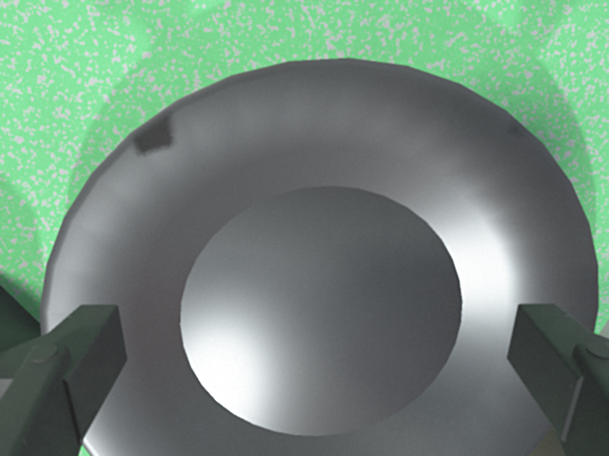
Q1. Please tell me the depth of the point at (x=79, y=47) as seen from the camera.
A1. About 14.6cm.

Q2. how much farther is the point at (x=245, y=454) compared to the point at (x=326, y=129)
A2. About 4.6cm.

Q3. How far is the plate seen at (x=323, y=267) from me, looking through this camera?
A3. About 17.3cm.

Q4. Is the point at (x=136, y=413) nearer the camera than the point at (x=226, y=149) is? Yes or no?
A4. No.

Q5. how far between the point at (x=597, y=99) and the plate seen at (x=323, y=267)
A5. About 11.6cm.

